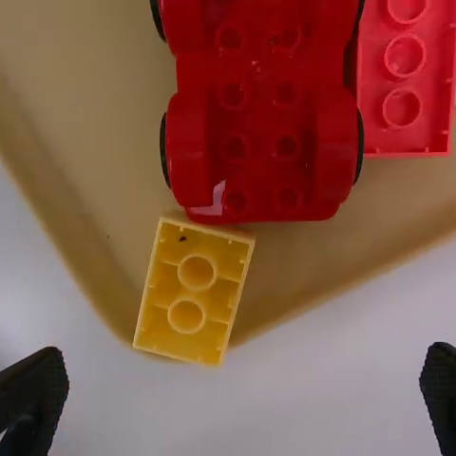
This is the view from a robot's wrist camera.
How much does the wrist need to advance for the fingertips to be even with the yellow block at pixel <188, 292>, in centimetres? 3.8 centimetres
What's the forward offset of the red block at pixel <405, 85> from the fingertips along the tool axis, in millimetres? 54 millimetres
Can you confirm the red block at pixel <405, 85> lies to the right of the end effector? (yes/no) yes
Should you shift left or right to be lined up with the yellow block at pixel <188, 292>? left
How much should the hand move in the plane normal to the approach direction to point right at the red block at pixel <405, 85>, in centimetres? right by 5.0 centimetres, up by 6.3 centimetres
